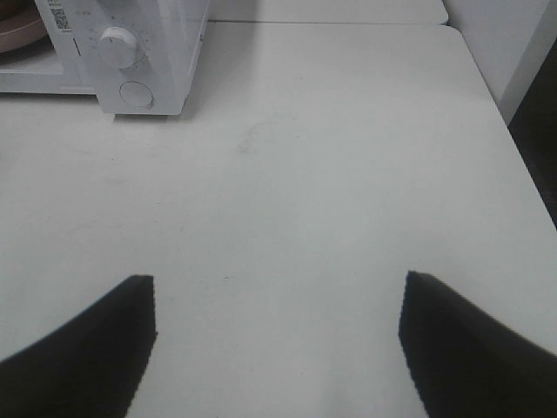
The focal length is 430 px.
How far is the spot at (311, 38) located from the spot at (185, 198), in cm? Around 34.9 centimeters
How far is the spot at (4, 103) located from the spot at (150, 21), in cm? Around 25.5 centimeters
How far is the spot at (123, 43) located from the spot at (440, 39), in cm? Around 47.0 centimeters
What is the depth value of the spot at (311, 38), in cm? Around 66.1 centimeters
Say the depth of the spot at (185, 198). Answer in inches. Around 17.8 inches
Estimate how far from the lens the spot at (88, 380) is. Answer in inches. Around 3.2 inches
